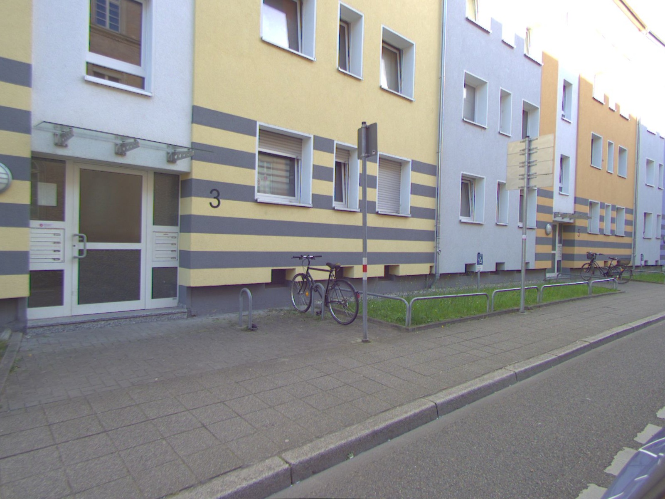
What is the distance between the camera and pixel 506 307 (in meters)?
8.46

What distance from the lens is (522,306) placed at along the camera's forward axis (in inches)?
344

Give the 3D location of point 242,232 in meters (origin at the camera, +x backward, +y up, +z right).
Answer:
(-7.05, 0.29, -1.56)

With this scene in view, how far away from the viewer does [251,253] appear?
7208mm

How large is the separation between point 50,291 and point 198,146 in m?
2.89

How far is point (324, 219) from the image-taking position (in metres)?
8.39

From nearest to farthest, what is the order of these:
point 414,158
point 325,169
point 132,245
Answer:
point 132,245 < point 325,169 < point 414,158

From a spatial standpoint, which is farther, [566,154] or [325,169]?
[566,154]

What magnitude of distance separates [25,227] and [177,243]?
7.09 feet

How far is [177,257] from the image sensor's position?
22.2 feet

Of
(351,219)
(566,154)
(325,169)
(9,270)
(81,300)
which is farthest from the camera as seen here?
(566,154)

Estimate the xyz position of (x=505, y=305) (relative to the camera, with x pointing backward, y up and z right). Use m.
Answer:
(-8.77, -1.13, 3.62)

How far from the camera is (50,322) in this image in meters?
5.26

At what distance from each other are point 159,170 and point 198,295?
203cm

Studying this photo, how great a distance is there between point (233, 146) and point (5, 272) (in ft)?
11.9

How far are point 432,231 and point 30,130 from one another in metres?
8.71

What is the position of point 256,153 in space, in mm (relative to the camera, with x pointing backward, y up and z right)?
(-7772, 1760, -1444)

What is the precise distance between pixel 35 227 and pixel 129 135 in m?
1.72

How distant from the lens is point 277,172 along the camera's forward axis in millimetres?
8104

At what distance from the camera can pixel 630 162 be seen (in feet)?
67.5

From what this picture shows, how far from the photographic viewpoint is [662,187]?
23.3m

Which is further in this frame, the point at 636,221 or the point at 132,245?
the point at 636,221

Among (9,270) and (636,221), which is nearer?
(9,270)
